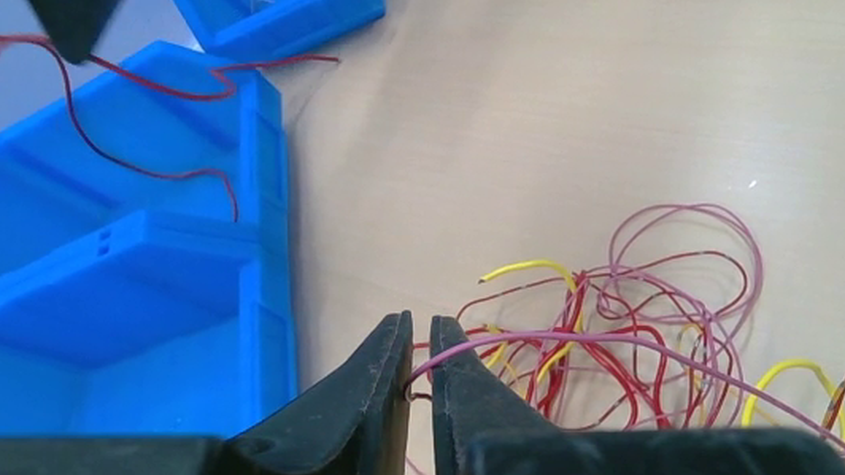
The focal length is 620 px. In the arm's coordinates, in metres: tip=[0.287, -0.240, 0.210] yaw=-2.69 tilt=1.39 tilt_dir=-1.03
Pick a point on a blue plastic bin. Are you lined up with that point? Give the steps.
Blue plastic bin: pixel (148, 326)
Where the gripper would land if lowered straight down: (609, 453)
Error right in the image: about -0.301 m
Error up in the image: about 0.103 m
Image right, in the arm's axes = (cos(yaw), sin(yaw)) = (cos(-2.69), sin(-2.69)) = (-0.900, -0.436)
Image up, in the arm's axes = (-sin(yaw), cos(yaw)) = (0.436, -0.900)
Move = error right * image right + error up * image up = -0.301 * (-0.900, -0.436) + 0.103 * (0.436, -0.900) = (0.316, 0.039) m
New position = tip + move = (0.287, -0.240) + (0.316, 0.039) = (0.603, -0.201) m
Length of the move = sqrt(0.316^2 + 0.039^2) = 0.318 m
Lined up (within 0.02 m)? 0.318 >= 0.02, so no
